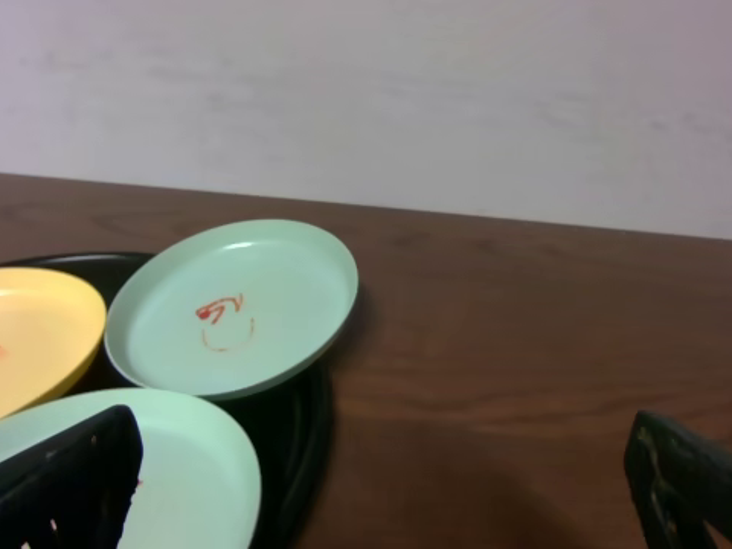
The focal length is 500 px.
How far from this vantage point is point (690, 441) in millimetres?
78

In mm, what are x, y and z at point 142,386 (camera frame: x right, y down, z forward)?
(-138, 69, 309)

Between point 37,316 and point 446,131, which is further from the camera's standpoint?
point 446,131

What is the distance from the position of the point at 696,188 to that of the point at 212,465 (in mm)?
612

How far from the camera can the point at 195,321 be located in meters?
0.370

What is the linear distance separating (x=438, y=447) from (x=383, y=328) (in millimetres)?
123

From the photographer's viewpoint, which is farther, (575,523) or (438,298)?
(438,298)

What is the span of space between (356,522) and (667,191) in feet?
1.785

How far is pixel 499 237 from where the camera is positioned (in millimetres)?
568

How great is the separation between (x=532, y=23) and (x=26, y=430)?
0.546 meters

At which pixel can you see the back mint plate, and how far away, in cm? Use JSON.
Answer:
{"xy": [232, 307], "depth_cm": 38.0}

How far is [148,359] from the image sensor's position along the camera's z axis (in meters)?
0.342

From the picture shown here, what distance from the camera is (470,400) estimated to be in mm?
343

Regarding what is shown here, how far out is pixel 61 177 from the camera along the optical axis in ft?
2.053

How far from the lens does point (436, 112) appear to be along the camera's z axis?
55.1 centimetres

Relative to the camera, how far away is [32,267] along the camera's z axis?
41.8cm

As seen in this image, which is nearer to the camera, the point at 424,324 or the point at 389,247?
the point at 424,324

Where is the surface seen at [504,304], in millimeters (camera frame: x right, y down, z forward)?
(127, 27, 451)
